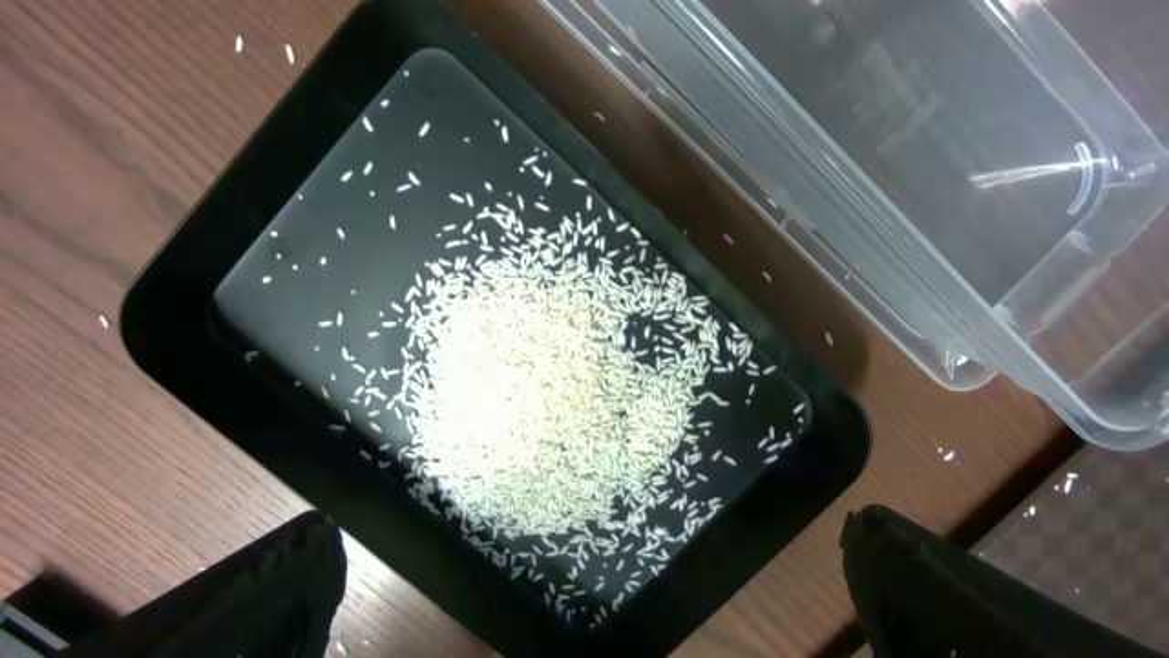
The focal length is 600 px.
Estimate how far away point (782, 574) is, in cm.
30.4
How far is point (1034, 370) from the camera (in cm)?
18.4
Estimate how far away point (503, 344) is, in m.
0.274
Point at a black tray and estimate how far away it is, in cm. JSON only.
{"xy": [189, 346], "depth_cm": 26.1}
